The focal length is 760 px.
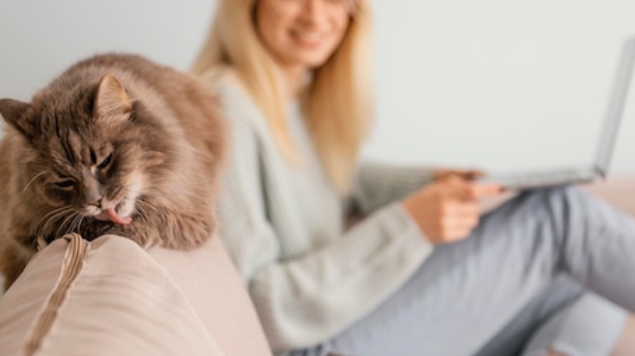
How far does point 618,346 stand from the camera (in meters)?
1.53

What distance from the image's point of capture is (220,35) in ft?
4.91

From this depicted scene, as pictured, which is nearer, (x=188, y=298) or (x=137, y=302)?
(x=137, y=302)

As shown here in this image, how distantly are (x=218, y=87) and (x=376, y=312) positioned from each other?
1.61 feet

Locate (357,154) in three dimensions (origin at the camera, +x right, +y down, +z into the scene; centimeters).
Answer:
(9, -5, 172)

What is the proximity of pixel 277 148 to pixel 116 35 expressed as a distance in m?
0.43

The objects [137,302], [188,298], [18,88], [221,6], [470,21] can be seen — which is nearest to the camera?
[137,302]

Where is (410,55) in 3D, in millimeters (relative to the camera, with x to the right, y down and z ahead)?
(245, -324, 1981)

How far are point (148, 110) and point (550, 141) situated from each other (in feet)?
4.68

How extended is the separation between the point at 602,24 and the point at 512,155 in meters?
0.43

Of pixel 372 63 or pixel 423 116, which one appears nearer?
pixel 372 63

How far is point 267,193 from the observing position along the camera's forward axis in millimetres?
1428

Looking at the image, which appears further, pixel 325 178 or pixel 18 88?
pixel 325 178

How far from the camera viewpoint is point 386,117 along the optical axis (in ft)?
6.62

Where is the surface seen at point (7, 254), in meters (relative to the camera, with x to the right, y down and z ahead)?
(-0.39, 0.10, 0.98)

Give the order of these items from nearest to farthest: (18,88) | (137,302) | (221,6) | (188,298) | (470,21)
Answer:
(137,302) < (188,298) < (18,88) < (221,6) < (470,21)

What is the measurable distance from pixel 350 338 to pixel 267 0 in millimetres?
660

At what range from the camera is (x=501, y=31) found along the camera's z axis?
201cm

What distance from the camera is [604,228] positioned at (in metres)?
1.34

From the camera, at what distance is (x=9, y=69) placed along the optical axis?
1337mm

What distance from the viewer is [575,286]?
1.61m

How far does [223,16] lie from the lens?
148 cm

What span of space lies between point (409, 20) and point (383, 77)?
0.16m
